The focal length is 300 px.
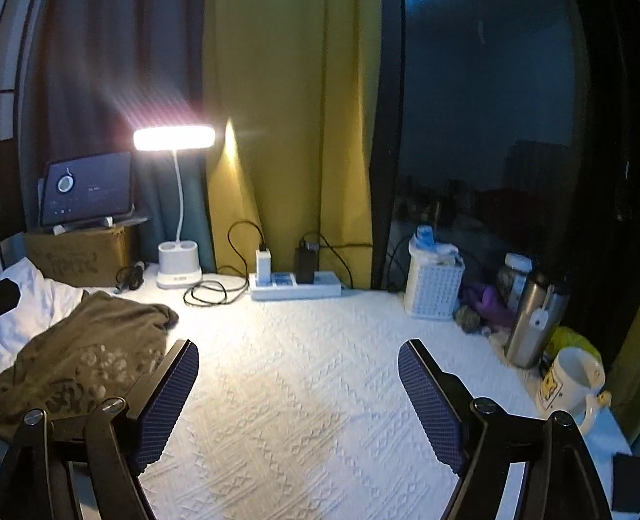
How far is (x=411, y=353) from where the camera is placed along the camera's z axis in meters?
0.104

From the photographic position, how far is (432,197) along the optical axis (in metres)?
0.615

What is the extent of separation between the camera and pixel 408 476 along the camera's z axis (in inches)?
10.17

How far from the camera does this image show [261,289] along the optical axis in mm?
582

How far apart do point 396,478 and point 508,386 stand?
243 millimetres

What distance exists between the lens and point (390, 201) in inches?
23.58

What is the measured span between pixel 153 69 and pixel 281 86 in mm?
266

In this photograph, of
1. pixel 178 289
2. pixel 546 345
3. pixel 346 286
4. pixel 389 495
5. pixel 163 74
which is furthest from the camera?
pixel 346 286

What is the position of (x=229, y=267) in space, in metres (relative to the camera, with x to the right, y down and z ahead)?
(-0.208, 0.018, 0.674)

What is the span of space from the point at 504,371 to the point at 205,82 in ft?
2.400

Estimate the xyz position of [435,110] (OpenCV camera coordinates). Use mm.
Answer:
(255, -322, 561)

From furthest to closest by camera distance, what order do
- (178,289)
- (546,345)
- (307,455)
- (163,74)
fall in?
(178,289) > (163,74) > (546,345) > (307,455)

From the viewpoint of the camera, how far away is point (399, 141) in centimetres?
57.5

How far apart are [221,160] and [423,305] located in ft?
1.564

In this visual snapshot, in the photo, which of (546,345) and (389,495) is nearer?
(389,495)

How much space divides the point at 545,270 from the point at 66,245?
2.927ft

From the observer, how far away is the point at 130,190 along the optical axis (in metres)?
0.550

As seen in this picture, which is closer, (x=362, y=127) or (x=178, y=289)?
(x=362, y=127)

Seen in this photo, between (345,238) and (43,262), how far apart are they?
0.690m

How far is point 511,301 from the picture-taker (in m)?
0.516

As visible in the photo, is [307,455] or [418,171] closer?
[307,455]

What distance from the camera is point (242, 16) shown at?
384mm

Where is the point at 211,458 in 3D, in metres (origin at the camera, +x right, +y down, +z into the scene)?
(-0.116, 0.219, 0.263)
